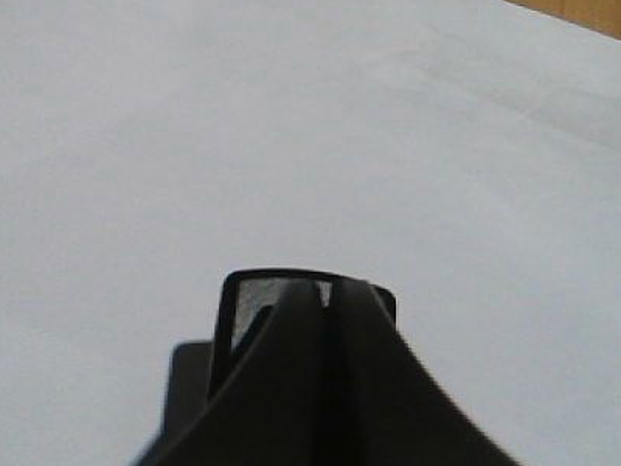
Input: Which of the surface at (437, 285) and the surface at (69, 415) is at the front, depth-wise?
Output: The surface at (69, 415) is in front.
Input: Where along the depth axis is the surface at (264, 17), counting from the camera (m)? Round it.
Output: Around 0.24 m.
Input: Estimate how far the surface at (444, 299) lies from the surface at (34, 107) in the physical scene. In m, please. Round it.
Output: My estimate is 0.12 m.
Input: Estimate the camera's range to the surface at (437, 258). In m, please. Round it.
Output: That's 0.22 m.
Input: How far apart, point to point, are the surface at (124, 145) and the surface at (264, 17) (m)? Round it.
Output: Looks like 0.06 m.
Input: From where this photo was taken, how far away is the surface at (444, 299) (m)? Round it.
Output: Estimated at 0.21 m.
